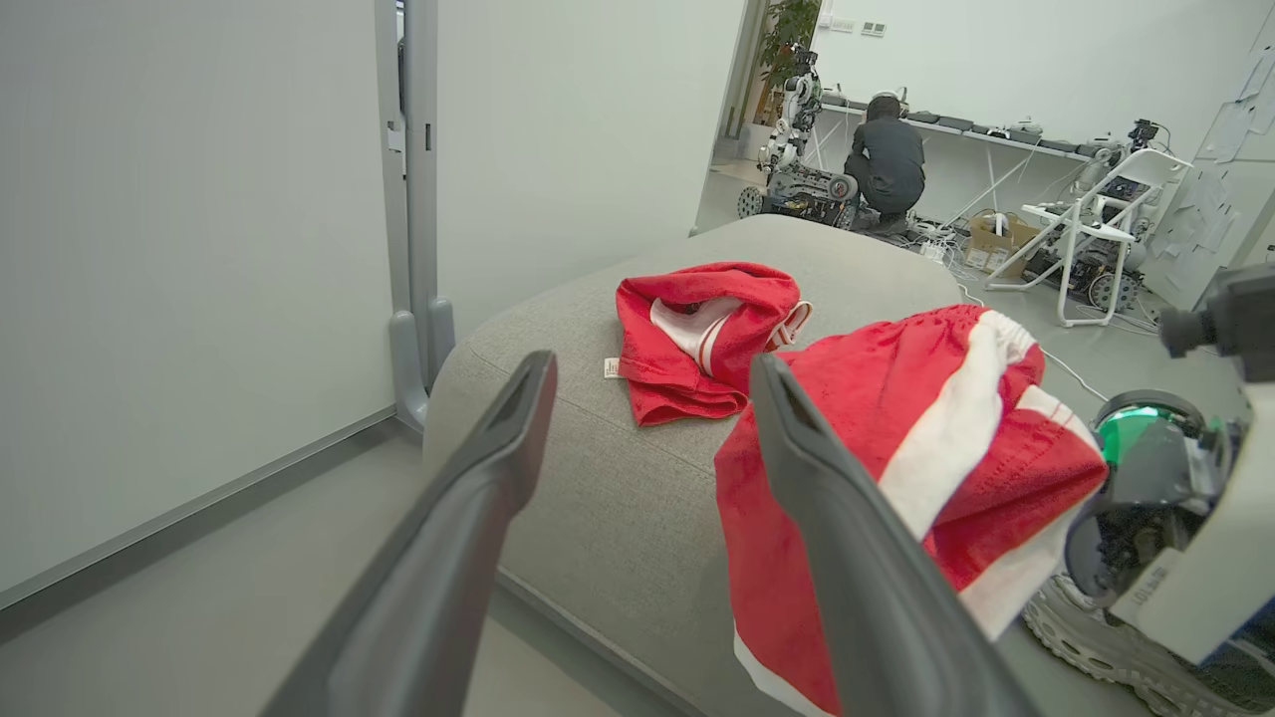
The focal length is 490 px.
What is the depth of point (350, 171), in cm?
58.0
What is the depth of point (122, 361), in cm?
44.7
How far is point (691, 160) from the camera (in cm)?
134.2
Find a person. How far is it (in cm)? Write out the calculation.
Position in the image: (882, 150)
Endpoints: (855, 179), (923, 140)
Apparent size = √((923 − 855)² + (179 − 140)²) = 78 px
Physical size ≈ 41.4 cm
Depth = focal length × physical size / apparent size = 490 × 41.4 / 78 = 260.1 cm
